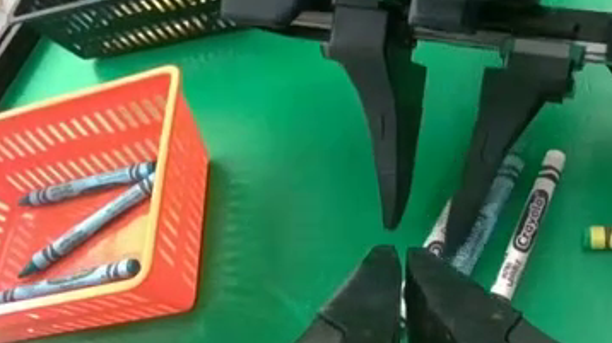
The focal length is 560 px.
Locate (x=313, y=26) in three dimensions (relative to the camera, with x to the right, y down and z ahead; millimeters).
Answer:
(4, -62, 236)

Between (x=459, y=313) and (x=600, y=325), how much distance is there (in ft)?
0.50

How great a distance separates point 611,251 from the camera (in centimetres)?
20.4

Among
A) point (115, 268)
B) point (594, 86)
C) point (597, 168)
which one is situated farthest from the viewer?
point (115, 268)

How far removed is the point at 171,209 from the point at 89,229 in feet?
0.27

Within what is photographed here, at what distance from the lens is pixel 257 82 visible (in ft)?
1.07

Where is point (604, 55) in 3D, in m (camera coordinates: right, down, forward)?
(0.103, -0.040, 0.183)

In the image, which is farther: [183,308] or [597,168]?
[183,308]

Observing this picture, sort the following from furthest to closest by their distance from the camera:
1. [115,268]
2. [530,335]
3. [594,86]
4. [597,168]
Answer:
[115,268], [594,86], [597,168], [530,335]

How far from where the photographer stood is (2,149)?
309 mm

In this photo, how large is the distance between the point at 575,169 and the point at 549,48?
68 mm

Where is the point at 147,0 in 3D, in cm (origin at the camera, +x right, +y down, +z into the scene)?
(-9.2, -10.1, 33.4)

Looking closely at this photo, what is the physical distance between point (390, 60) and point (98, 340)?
18.8cm

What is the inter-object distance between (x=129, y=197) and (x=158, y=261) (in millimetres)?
92

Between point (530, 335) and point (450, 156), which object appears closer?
point (530, 335)

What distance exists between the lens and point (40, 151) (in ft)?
1.02

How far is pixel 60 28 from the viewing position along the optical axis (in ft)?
1.19

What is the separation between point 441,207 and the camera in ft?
0.79

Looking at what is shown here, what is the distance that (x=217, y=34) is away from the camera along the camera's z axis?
36.3 centimetres

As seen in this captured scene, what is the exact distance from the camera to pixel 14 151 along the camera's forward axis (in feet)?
1.02

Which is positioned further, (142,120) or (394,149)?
(142,120)

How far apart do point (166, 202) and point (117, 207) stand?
7.9 centimetres

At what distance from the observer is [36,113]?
0.949ft
